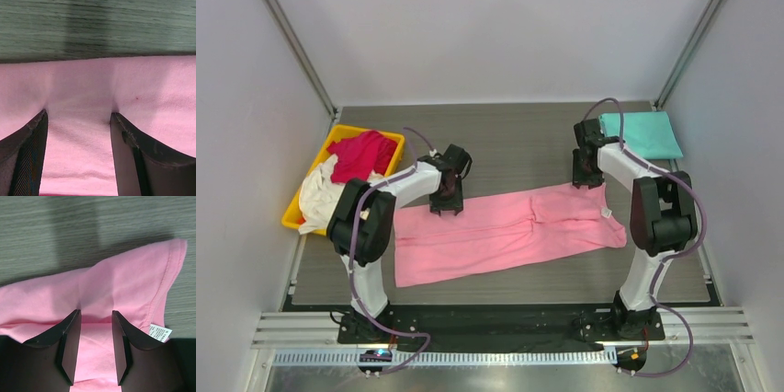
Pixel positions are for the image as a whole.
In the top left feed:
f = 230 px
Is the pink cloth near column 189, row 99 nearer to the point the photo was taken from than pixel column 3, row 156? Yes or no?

no

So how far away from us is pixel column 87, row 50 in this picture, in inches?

approximately 5.0 in

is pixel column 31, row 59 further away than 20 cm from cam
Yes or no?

no

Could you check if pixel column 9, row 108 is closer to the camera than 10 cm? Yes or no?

no

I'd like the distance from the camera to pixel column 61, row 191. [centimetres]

approximately 19.7 cm

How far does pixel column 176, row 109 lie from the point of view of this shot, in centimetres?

approximately 14.9 cm

